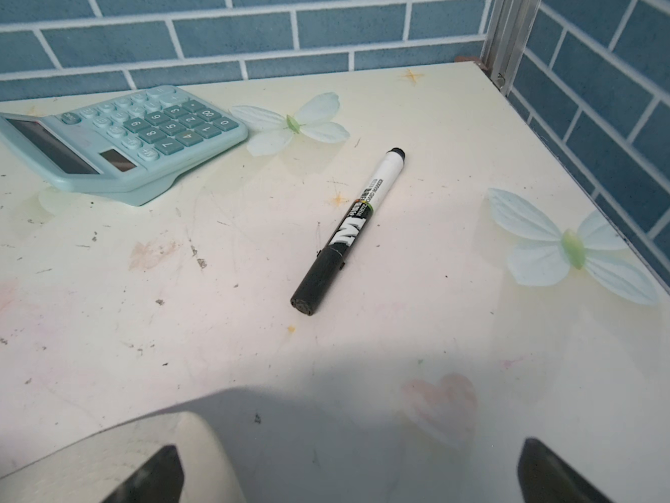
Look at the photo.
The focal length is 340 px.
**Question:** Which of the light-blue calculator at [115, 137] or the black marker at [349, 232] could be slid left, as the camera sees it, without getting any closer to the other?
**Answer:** the light-blue calculator

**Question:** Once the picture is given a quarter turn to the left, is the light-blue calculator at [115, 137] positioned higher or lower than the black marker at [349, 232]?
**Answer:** lower

